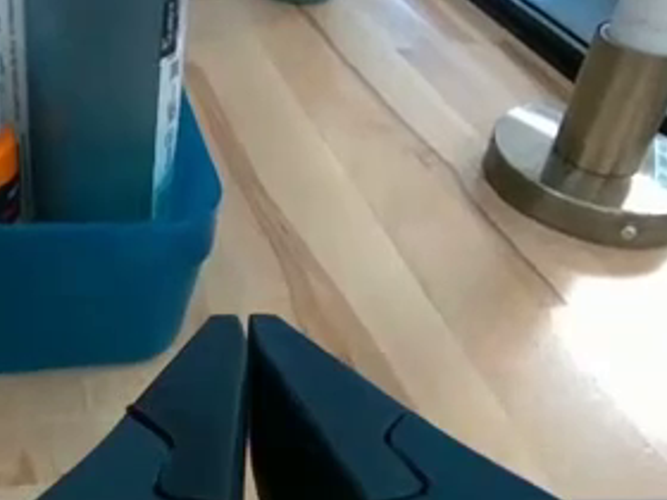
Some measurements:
Prompt: Which one is deeper in the image, the surface at 653,103 or the surface at 115,472?
a) the surface at 115,472 b) the surface at 653,103
Response: b

Prompt: For the surface at 656,451 and the surface at 475,260, which is farther from the camera?
a) the surface at 656,451 b) the surface at 475,260
Response: b

Prompt: between the surface at 289,127 and the surface at 399,270 which is further from camera
a) the surface at 399,270 b) the surface at 289,127
Response: b

Prompt: how far away is the surface at 208,196 from the camera in this shot
a) 23.7 cm b) 51.9 cm
Response: a

